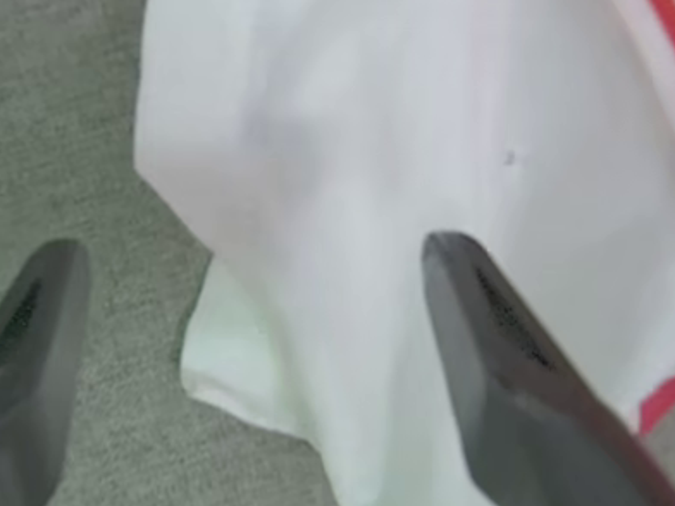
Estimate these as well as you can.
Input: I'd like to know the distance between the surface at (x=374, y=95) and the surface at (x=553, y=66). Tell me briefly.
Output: About 34 mm apart.
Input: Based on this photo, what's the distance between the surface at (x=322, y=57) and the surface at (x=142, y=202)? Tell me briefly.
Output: Estimated: 39 mm.
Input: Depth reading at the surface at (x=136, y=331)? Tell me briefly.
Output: 151 mm or so.
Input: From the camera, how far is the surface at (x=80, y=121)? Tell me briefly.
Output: Depth: 134 mm.
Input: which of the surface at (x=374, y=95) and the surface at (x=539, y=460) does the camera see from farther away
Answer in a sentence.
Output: It would be the surface at (x=374, y=95).
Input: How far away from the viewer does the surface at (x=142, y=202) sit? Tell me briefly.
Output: 141 mm or so.
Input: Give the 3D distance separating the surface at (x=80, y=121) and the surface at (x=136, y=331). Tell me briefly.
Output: Around 39 mm.
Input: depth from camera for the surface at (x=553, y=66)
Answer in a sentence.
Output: The depth is 151 mm.
